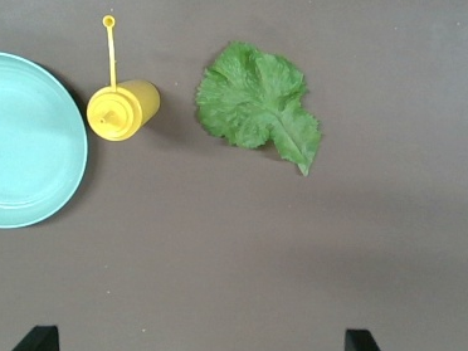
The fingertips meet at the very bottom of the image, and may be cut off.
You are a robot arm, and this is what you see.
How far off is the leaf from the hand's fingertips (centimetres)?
39.1 cm
